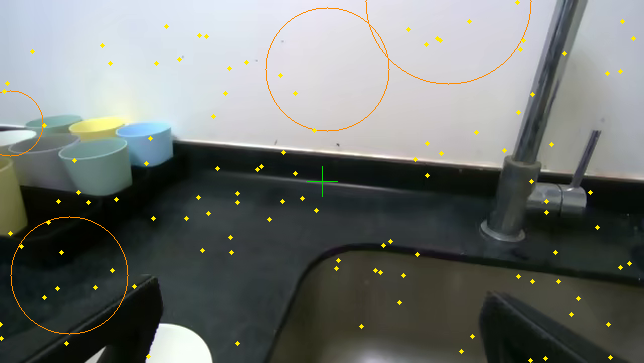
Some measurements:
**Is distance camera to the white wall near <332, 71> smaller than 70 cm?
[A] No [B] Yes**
B

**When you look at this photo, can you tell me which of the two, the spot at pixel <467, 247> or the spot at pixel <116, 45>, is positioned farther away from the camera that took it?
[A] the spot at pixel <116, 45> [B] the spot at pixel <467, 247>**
A

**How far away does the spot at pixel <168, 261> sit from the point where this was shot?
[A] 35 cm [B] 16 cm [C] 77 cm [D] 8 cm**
A

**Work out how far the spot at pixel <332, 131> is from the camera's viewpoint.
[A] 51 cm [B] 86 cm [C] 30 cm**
A

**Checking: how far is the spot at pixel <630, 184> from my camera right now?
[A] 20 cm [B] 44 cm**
B

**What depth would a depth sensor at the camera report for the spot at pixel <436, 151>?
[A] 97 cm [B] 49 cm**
B

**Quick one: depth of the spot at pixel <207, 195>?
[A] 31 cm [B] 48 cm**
B

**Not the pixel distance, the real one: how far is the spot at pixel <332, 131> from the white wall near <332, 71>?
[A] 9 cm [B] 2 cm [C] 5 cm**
A

